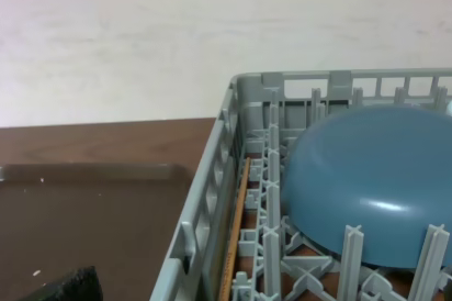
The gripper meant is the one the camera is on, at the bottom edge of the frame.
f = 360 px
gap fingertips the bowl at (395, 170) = 0.201 meters
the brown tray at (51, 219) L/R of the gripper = Left
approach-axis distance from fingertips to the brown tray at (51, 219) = 0.254 meters
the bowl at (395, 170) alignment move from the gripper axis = Right 0.095 meters, then down 0.045 meters
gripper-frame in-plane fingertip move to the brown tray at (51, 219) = Left 0.241 meters, then down 0.144 meters
